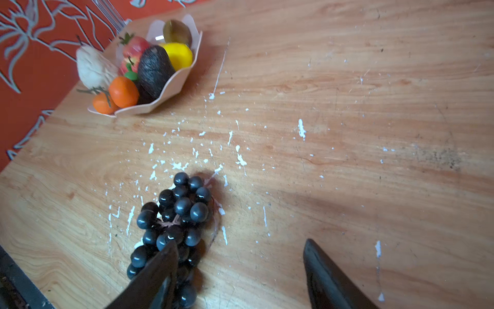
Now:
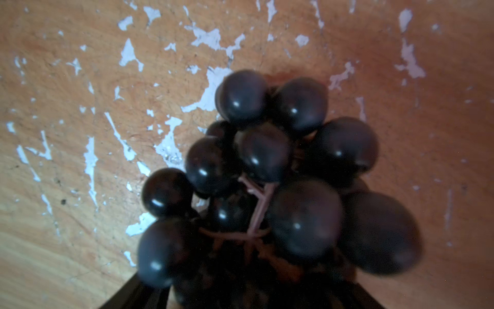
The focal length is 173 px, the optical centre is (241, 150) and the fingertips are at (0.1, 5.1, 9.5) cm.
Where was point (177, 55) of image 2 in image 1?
[167, 172]
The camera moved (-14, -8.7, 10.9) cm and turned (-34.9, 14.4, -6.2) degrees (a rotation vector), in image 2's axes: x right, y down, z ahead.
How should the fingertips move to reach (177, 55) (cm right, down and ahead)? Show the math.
Same point in image 1: (167, 172)
Lens distortion: small
Corrected for the turn = (167, 172) rotated by (34.9, -14.4, 6.2) degrees = (94, 38)
Disparity in x = 94 - 177 = -83 px
Pixels from centre = 94 - 241 = -147 px
Depth = (focal length * move right - pixels from centre * move ahead) / disparity = (173 * (-14) - (-147) * 10.9) / (-83) = (-2422 - (-1602.3)) / (-83) = -819.7 / (-83) = 9.9 cm
Right of the camera ~ -3.7 cm
Down from the camera ~ -5.1 cm
From the fingertips = (right, down, depth) - fingertips = (-3.7, -5.1, 9.9) - (0.1, 5.1, 9.5) = (-3.8, -10.2, 0.4) cm
Is that point where the fingertips would close? no
